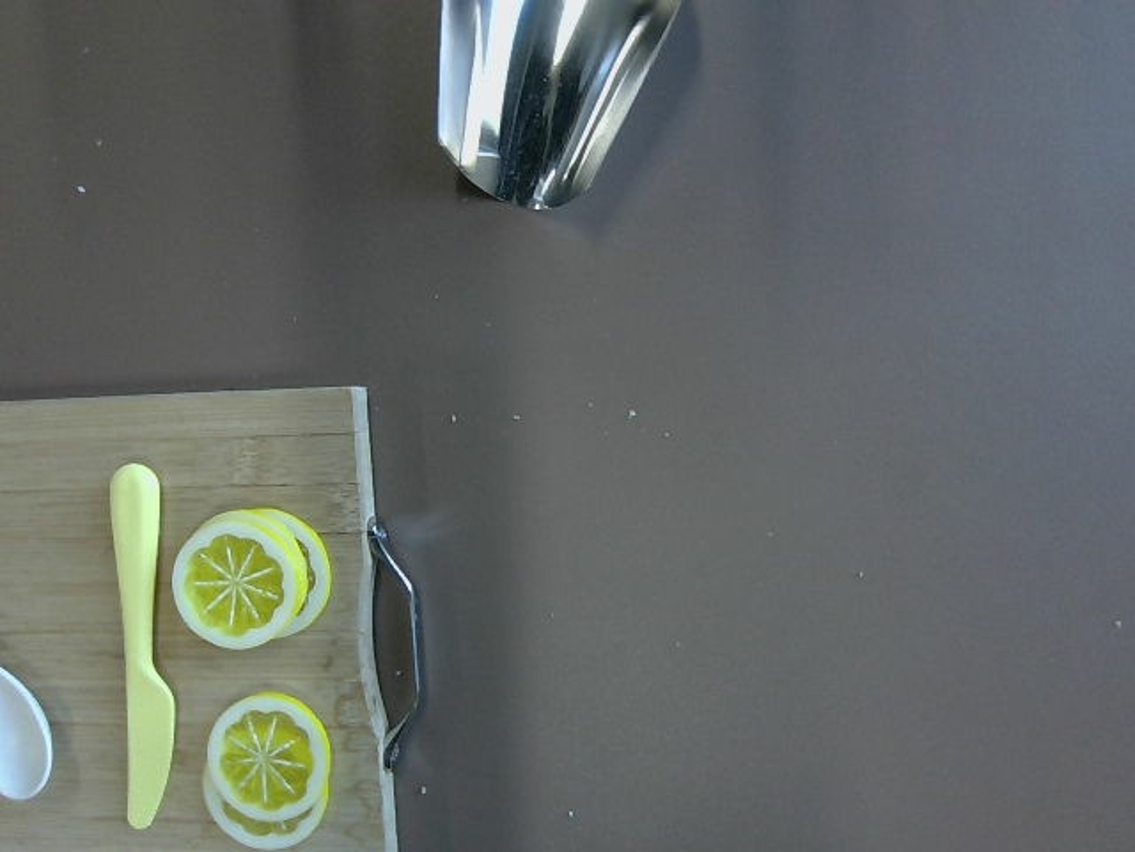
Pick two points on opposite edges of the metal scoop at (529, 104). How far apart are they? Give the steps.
Real size ~ 8.1 cm
Endpoints: (437, 104), (632, 104)
Size in pixels = 632 - 437 = 195 px
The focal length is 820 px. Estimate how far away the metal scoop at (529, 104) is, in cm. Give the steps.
Depth = focal length * real size / size in pixels = 820 * 8.1 / 195 = 34.1 cm
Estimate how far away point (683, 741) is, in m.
0.376
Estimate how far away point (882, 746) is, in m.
0.368
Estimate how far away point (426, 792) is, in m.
0.390
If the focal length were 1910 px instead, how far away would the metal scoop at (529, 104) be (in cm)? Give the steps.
Depth = focal length * real size / size in pixels = 1910 * 8.1 / 195 = 79.3 cm
